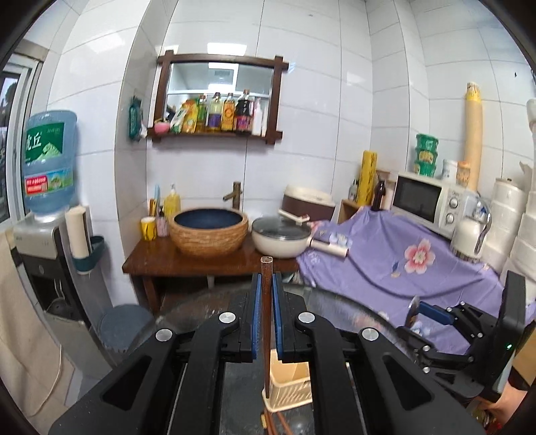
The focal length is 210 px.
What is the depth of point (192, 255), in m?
0.862
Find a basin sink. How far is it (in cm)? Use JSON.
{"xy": [208, 230], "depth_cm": 80.4}
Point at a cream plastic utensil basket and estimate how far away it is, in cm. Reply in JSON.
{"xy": [289, 385], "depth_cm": 23.7}
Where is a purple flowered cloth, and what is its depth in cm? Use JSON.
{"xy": [402, 264], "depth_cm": 79.4}
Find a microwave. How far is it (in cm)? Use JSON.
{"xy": [432, 200], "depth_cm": 75.6}
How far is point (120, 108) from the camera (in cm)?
57.2
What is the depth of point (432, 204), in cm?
75.9
